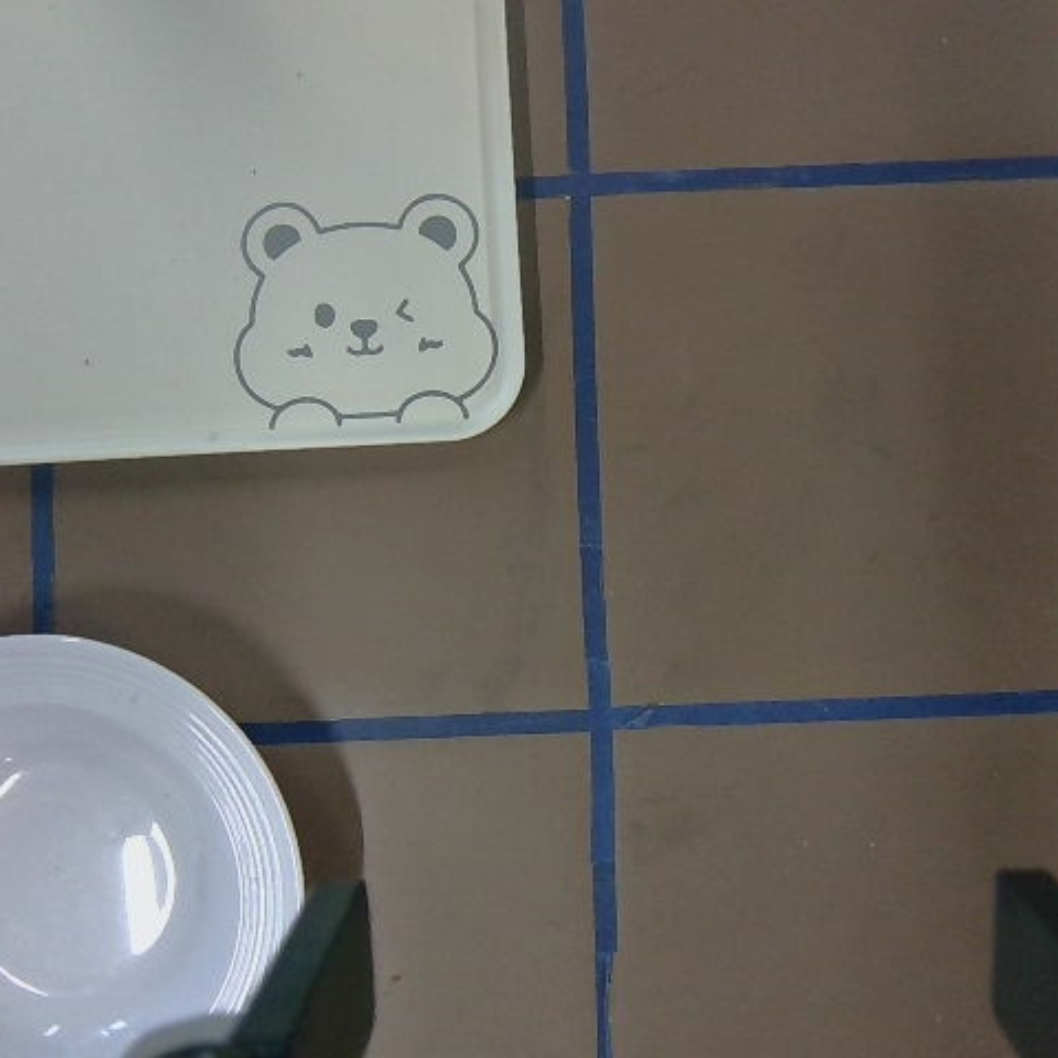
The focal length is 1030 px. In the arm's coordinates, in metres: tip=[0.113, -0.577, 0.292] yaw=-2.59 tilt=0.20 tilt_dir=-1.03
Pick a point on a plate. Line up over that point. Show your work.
Plate: at (98, 865)
Where the gripper would land: (629, 721)
Error right in the image ≈ -0.235 m
Error up in the image ≈ -0.057 m
Image right, in the arm's axes = (cos(yaw), sin(yaw)) = (cos(-2.59), sin(-2.59)) = (-0.852, -0.524)
Image up, in the arm's axes = (-sin(yaw), cos(yaw)) = (0.524, -0.852)
Move = error right * image right + error up * image up = -0.235 * (-0.852, -0.524) + (-0.057) * (0.524, -0.852) = (0.170, 0.172) m
Target = tip + move = (0.113, -0.577) + (0.170, 0.172) = (0.283, -0.405) m
Length of the move = sqrt(0.170^2 + 0.172^2) = 0.242 m
Lined up to begin with (within 0.02 m)? 0.242 >= 0.02, so no
